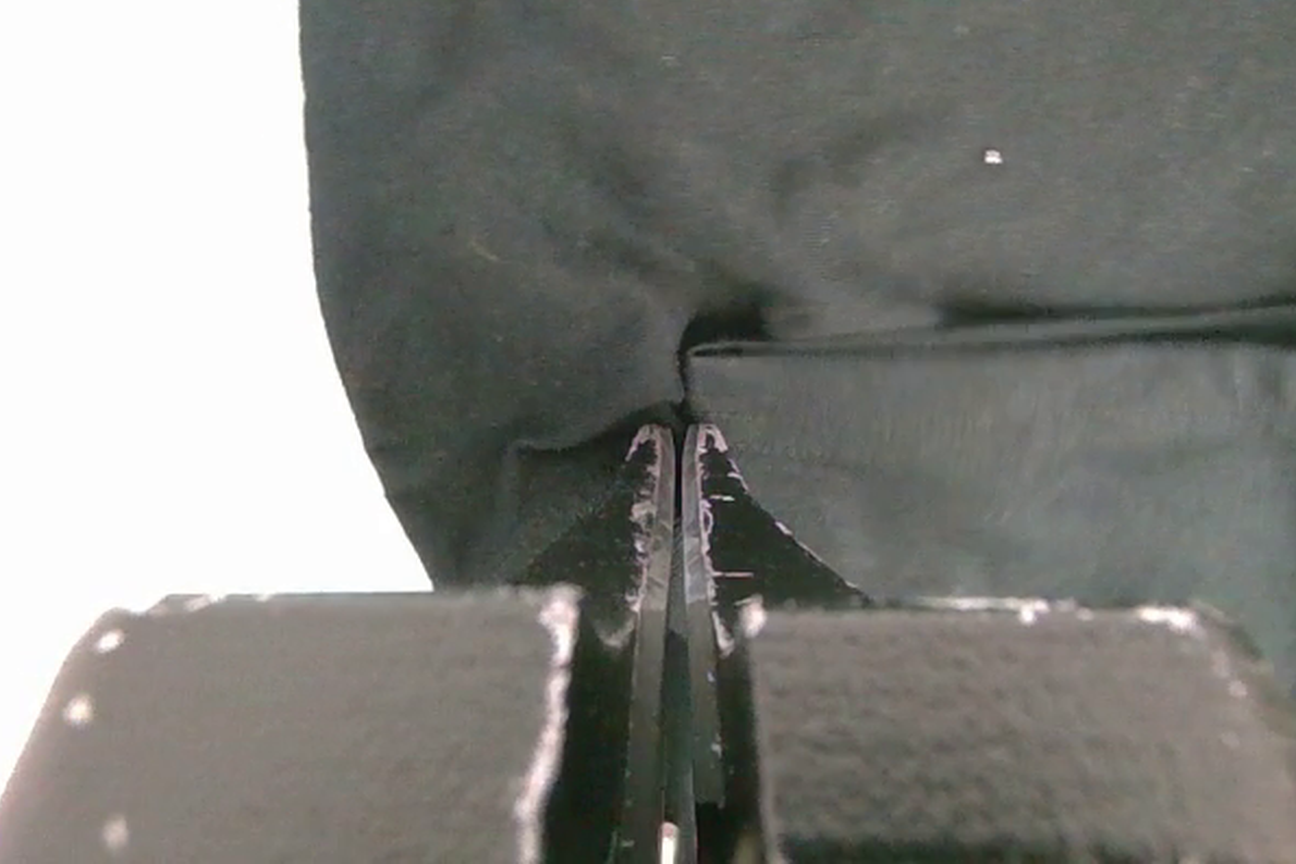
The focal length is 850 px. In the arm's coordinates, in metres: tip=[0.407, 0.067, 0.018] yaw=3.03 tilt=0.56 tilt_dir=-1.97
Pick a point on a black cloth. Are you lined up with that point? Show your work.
Black cloth: pixel (998, 101)
Where the gripper would land: (676, 442)
Error right in the image: about 0.055 m
Error up in the image: about 0.058 m
Image right, in the arm's axes = (cos(yaw), sin(yaw)) = (cos(3.03), sin(3.03)) = (-0.994, 0.111)
Image up, in the arm's axes = (-sin(yaw), cos(yaw)) = (-0.111, -0.994)
Move = error right * image right + error up * image up = 0.055 * (-0.994, 0.111) + 0.058 * (-0.111, -0.994) = (-0.061, -0.052) m
Goal = tip + move = (0.407, 0.067) + (-0.061, -0.052) = (0.346, 0.015) m
Distance to move = sqrt((-0.061)^2 + (-0.052)^2) = 0.080 m
Lined up (within 0.02 m)? 0.080 >= 0.02, so no
